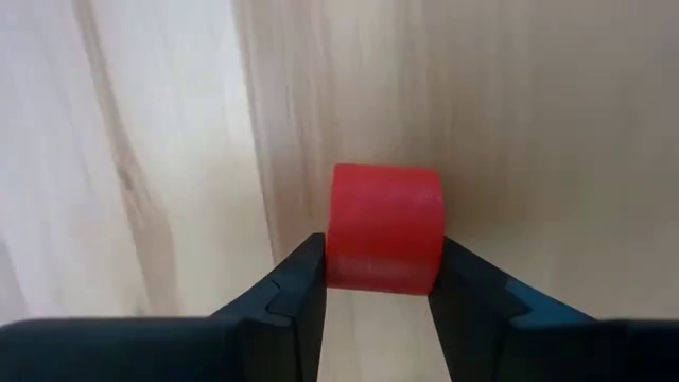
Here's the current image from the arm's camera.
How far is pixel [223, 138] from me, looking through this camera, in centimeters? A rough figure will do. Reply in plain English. Along the camera's viewing axis, pixel [223, 138] is 11 centimeters out.
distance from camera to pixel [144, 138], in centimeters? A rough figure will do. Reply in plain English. Pixel [144, 138] lies at roughly 11 centimeters from the camera.
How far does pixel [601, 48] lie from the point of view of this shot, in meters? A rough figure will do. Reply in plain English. Seen from the camera, pixel [601, 48] lies at a depth of 0.10 meters.
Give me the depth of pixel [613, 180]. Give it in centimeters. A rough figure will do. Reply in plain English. Measured from the camera, pixel [613, 180] is 11 centimeters away.
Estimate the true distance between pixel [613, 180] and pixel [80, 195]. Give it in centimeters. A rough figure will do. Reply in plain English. The vector from pixel [613, 180] to pixel [80, 195] has a length of 17 centimeters.
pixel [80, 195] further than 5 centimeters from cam yep
